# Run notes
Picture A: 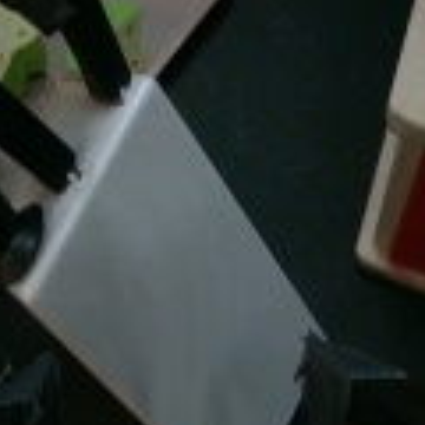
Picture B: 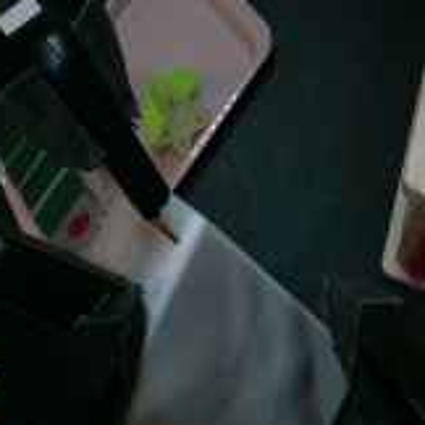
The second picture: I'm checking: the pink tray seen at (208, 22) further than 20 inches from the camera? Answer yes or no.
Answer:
no
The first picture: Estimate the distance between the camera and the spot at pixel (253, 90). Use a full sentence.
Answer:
The depth at the spot at pixel (253, 90) is 12.9 inches.
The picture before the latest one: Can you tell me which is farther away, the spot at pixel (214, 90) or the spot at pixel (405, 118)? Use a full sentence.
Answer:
Between the spot at pixel (405, 118) and the spot at pixel (214, 90), the one that lies farther from the camera is the spot at pixel (214, 90).
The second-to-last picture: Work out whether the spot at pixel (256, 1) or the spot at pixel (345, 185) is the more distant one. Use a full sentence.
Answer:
Between the spot at pixel (256, 1) and the spot at pixel (345, 185), the object deeper in the scene is the spot at pixel (256, 1).
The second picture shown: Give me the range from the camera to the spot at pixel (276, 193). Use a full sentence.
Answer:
The distance between the camera and the spot at pixel (276, 193) comes out to 11.3 inches.
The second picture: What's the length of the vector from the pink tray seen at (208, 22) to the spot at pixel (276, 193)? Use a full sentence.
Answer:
The distance of the pink tray seen at (208, 22) from the spot at pixel (276, 193) is about 5.0 inches.
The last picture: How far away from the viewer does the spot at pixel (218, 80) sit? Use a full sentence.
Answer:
The spot at pixel (218, 80) lies at roughly 12.7 inches from the camera.
